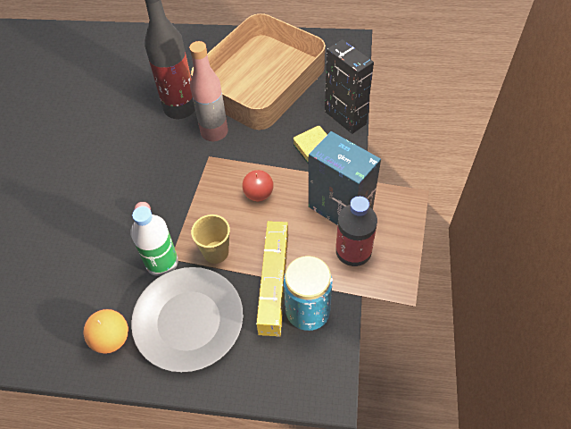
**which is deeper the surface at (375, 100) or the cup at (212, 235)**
the surface at (375, 100)

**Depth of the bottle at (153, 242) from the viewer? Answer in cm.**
98.3 cm

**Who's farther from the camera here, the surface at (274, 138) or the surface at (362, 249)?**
the surface at (274, 138)

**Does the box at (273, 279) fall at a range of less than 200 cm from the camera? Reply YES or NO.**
YES

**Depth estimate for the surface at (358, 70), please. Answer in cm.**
110.8 cm

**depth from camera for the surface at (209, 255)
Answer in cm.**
105.1 cm

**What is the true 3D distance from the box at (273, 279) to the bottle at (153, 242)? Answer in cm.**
21.3 cm

